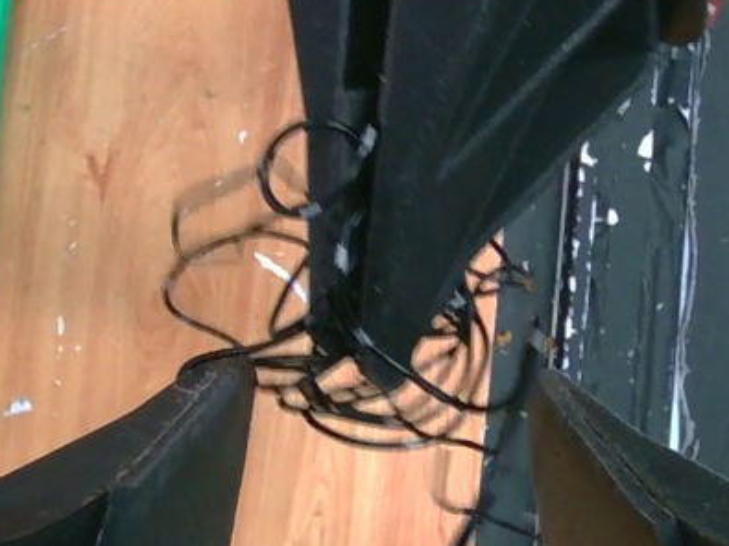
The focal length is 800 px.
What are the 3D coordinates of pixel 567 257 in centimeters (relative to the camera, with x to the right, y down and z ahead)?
(10.8, -0.8, 42.0)

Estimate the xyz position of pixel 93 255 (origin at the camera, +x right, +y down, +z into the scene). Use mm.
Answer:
(-129, -8, 385)

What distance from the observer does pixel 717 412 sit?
0.419 meters

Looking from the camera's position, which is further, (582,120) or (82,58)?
(82,58)

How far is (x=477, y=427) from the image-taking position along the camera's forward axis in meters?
0.406

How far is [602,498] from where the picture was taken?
0.303 feet

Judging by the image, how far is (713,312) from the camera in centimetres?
42.2

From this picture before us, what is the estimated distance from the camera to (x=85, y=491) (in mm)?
83

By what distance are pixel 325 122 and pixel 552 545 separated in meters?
0.072

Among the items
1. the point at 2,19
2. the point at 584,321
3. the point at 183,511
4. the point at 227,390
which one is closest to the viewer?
the point at 183,511

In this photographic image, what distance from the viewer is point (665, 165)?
0.426 m

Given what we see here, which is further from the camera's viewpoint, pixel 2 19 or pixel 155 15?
pixel 155 15

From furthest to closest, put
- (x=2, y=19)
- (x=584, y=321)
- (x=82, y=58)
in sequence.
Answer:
(x=584, y=321) → (x=82, y=58) → (x=2, y=19)

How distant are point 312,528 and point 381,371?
282mm

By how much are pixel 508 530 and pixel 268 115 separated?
0.245 meters

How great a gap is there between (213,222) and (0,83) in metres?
0.119

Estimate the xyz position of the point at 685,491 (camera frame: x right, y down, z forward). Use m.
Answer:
(0.035, 0.024, 0.086)

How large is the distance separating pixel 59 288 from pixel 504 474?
24.0 cm

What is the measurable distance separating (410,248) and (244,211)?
0.284 meters

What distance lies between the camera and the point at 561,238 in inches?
16.56

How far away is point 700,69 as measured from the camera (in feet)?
1.410

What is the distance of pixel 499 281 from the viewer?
0.414m
